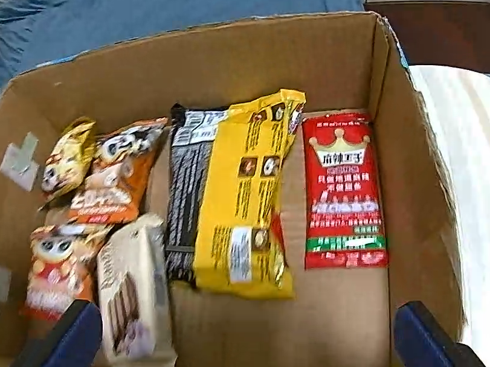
estimated 3D distance, the red packet at column 345, row 226 to the cardboard box at column 315, row 357	11 centimeters
the red packet at column 345, row 226 est. width	6 centimeters
